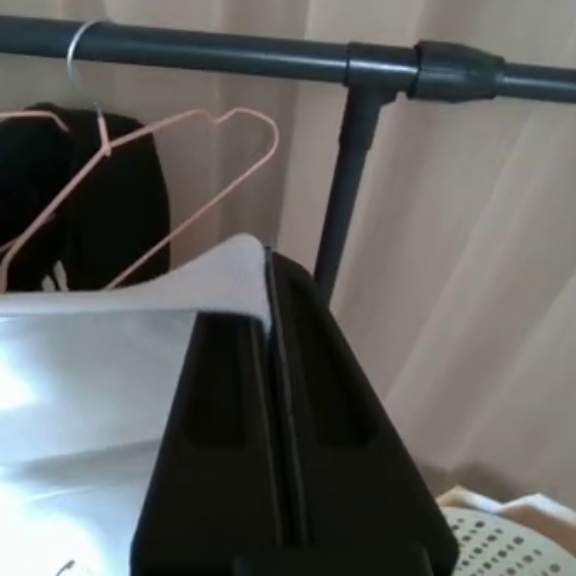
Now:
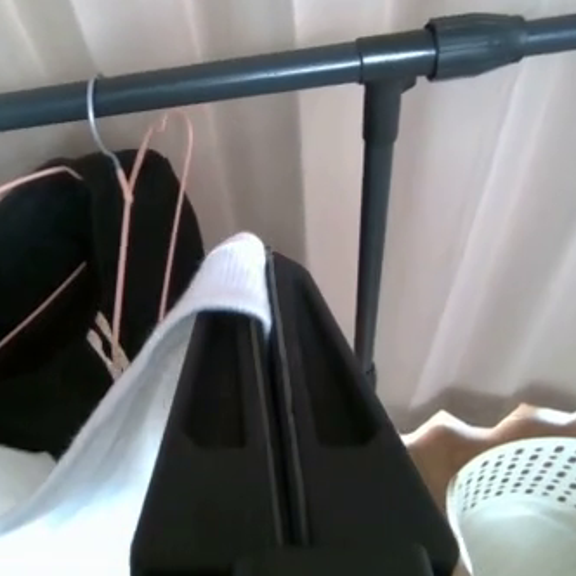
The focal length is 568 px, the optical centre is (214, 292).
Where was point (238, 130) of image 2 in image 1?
[236, 134]
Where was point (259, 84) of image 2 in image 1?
[249, 63]
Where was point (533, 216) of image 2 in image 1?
[500, 287]
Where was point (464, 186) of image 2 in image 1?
[440, 242]
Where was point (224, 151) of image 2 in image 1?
[219, 152]
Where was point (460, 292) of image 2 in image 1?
[418, 348]
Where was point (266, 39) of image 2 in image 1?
hidden
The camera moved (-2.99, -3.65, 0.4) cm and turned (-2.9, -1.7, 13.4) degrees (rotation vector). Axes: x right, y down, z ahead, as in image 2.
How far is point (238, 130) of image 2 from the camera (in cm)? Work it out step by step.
Match in image 1: (236, 134)
Lens distortion: small
Without the rotation = (236, 134) rotated by (2.9, 1.7, -13.4) degrees = (212, 100)
Shift in y = 100 - 130 = -30 px
Pixels from centre = 100 - 292 = -192 px
Depth = (focal length · move down - pixels from centre · move ahead) / shift = (568 · (-3.65) - (-192) · 0.4) / (-30) = (-2073.2 - (-76.8)) / (-30) = -1996.4 / (-30) = 66.5 cm
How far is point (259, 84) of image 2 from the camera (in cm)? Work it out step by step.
Match in image 1: (249, 63)
Lens distortion: small
Without the rotation = (249, 63) rotated by (2.9, 1.7, -13.4) degrees = (208, 25)
Shift in y = 25 - 84 = -59 px
Pixels from centre = 25 - 292 = -267 px
Depth = (focal length · move down - pixels from centre · move ahead) / shift = (568 · (-3.65) - (-267) · 0.4) / (-59) = (-2073.2 - (-106.8)) / (-59) = -1966.4 / (-59) = 33.3 cm
